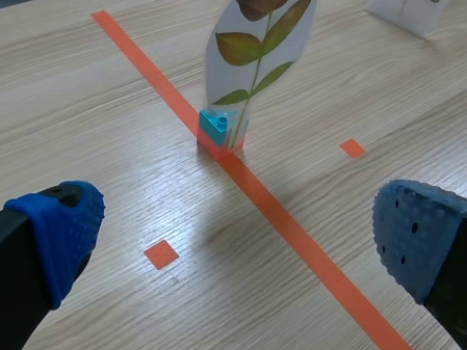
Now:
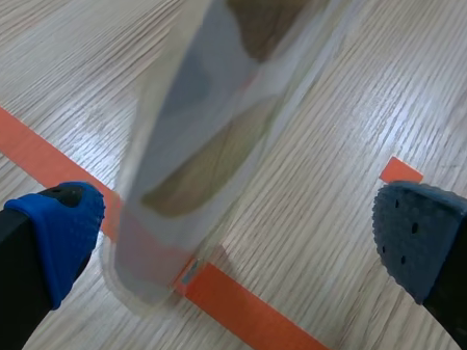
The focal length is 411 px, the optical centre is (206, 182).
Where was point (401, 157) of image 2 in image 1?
[357, 141]
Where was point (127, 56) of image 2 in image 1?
hidden
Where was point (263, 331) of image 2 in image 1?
[248, 186]
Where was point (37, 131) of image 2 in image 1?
[169, 80]
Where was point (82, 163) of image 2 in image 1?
[186, 98]
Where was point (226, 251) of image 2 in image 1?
[243, 152]
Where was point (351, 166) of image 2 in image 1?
[325, 136]
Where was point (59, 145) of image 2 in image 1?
[177, 88]
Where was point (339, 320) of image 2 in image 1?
[288, 194]
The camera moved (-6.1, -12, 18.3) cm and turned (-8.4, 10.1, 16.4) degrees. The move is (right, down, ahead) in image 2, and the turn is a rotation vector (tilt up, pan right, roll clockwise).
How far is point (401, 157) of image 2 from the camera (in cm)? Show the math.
Match in image 1: (357, 141)
Lens distortion: small
Without the rotation = (357, 141) rotated by (8.4, -10.1, -16.4) degrees = (258, 52)
Shift in x = 258 − 401 = -143 px
Pixels from centre = 258 − 206 = 52 px
Depth = (focal length × move right − pixels from centre × move ahead) ÷ shift = (411 × (-6.1) − 52 × 18.3) ÷ (-143) = (-2507.1 − 951.6) ÷ (-143) = -3458.7 ÷ (-143) = 24.2 cm
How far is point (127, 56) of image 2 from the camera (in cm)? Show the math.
Match in image 1: hidden, so can't triangulate
Depth by eye ≈ 26.4 cm
